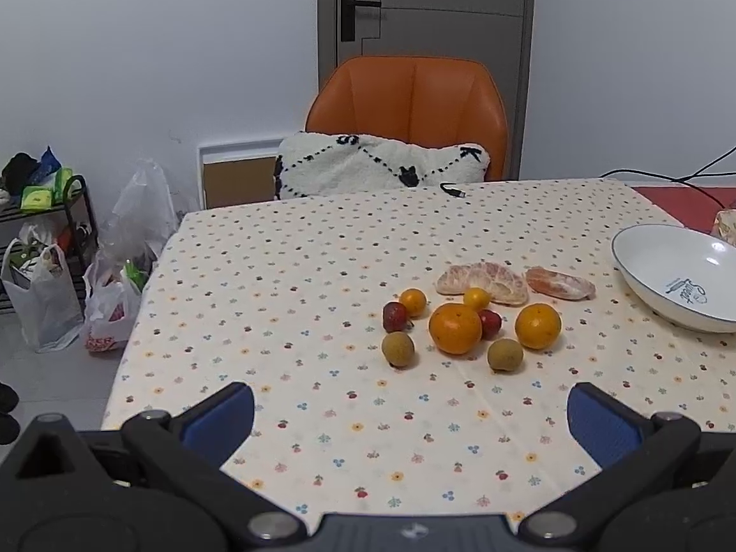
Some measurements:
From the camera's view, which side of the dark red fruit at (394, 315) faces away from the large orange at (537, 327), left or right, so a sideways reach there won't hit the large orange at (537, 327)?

Left.

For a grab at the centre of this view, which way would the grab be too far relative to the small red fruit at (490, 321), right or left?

Left.

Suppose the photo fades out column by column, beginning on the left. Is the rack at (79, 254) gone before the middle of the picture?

Yes.

